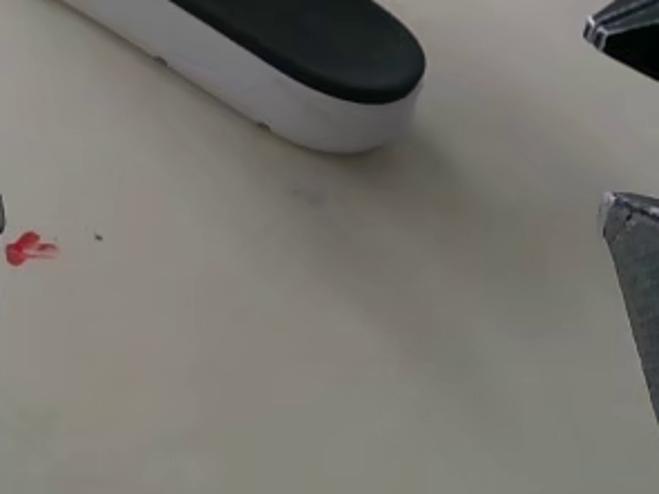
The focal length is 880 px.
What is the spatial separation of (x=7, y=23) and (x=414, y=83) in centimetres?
12.8

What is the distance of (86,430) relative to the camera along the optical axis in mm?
176

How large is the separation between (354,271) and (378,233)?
0.063 feet

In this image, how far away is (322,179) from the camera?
0.262 meters

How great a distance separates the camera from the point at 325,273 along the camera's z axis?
0.238 metres

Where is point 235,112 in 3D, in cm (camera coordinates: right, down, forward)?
(-2.9, -4.2, 27.2)

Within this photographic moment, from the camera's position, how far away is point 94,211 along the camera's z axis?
0.724ft

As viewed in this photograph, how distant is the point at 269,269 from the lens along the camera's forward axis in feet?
0.753

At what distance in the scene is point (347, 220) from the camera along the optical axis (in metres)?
0.255

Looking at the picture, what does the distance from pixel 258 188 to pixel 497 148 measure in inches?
4.06

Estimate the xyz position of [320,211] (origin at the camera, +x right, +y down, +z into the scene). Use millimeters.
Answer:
(-3, -11, 253)

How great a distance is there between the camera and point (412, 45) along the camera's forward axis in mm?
296

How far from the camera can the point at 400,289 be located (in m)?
0.247

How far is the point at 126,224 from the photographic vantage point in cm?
22.0

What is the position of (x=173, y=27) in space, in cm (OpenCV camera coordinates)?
(-4.8, -6.7, 26.2)
